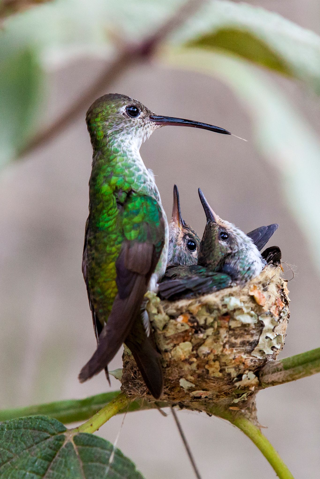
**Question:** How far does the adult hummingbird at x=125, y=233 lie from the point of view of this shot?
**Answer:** 17.6 centimeters.

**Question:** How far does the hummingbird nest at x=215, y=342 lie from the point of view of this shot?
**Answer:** 17.9 centimeters.

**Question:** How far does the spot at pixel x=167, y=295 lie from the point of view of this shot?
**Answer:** 18.3 centimeters.

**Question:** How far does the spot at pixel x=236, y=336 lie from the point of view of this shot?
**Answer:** 18.1 centimeters.

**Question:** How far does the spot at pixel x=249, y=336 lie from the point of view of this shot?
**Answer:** 18.2 centimeters.

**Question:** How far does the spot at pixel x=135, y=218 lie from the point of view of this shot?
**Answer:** 17.7 centimeters.

